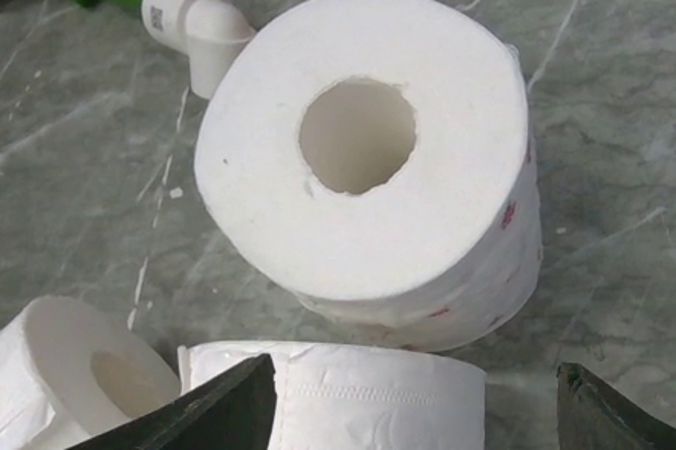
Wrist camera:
Is the plain white paper roll at x=60, y=378 left or right of the robot hand? Answer: left
Determine if the end effector, advanced 3.5 inches along its pointing direction, would still be short of the plain white paper roll at x=60, y=378. Yes or no? Answer: No
